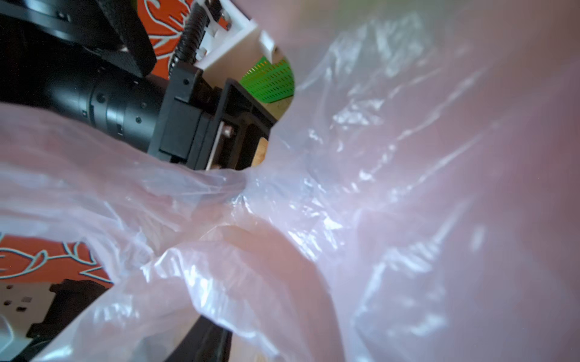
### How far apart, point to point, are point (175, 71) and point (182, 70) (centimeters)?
0.3 cm

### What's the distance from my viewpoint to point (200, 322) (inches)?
That's 2.7 in.

